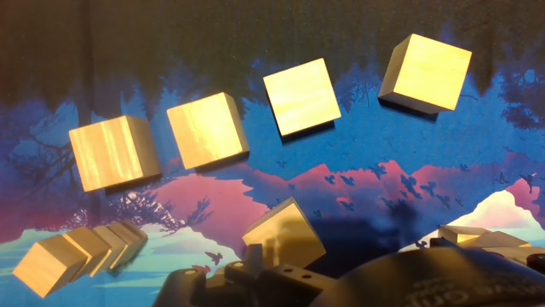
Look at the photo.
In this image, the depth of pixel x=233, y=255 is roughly 42.8 centimetres.
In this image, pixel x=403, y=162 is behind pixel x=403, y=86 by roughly 6.1 centimetres.
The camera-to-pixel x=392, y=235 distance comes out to 42.6 centimetres.
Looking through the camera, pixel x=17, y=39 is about 42.4 centimetres away.
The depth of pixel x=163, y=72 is 42.4 centimetres.
